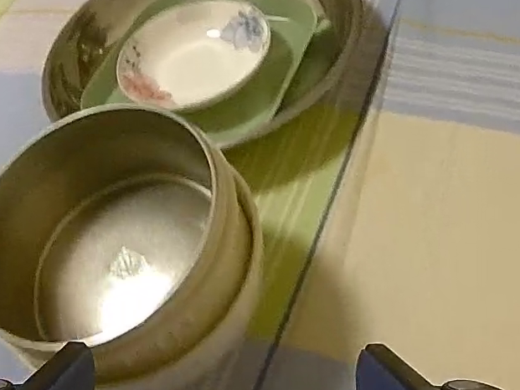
[request] Estimate the camera's range to the steel bowl at 112,236. Report lengths in centimeters. No need to be exact.
[reply] Somewhere near 29 cm.
[request] How far is the white flowered dish at 196,51 from where the picture was taken, in centimeters? No need to be exact.
[reply] Looks like 42 cm.
[request] Tell me the width of the white flowered dish at 196,51 in the real world. Report lengths in centimeters. No need to be exact.
[reply] Probably around 11 cm.
[request] How far apart are the white flowered dish at 196,51 and the steel bowl at 112,236 in real space, point to point, in centimeters? No need to be exact.
[reply] The distance is about 18 cm.
